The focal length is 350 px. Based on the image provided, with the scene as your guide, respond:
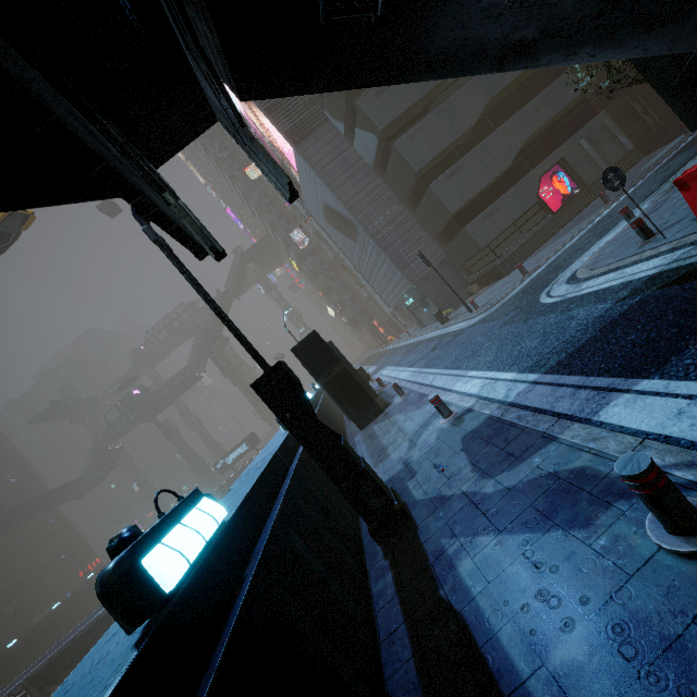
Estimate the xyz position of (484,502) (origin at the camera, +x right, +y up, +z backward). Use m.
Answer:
(1.65, -1.88, -4.24)

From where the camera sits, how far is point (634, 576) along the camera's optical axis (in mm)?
2406

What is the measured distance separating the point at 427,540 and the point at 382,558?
31.4 inches

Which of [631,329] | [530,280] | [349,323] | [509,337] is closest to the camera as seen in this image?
[631,329]

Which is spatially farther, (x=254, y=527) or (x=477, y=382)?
(x=477, y=382)

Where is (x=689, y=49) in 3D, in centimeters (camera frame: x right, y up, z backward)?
(400, 350, -408)

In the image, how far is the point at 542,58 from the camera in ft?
12.8

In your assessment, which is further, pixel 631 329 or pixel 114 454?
pixel 114 454

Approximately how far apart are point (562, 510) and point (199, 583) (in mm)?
3186

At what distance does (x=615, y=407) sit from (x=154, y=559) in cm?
468

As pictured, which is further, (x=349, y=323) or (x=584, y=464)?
(x=349, y=323)

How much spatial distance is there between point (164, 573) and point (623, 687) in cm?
274

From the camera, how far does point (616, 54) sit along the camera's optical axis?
4.00m

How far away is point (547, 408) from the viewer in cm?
505

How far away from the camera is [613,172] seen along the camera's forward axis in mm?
7047

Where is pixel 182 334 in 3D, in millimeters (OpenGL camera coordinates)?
(-36606, 3000, -76812)

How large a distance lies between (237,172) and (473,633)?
53733 mm

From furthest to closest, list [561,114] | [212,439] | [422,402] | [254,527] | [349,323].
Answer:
[212,439]
[349,323]
[561,114]
[422,402]
[254,527]

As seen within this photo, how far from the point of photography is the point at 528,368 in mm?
6645

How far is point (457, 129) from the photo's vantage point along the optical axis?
19172mm

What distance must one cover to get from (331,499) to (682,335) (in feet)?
17.5

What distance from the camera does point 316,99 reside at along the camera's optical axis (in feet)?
75.7

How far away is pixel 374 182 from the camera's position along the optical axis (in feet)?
75.4
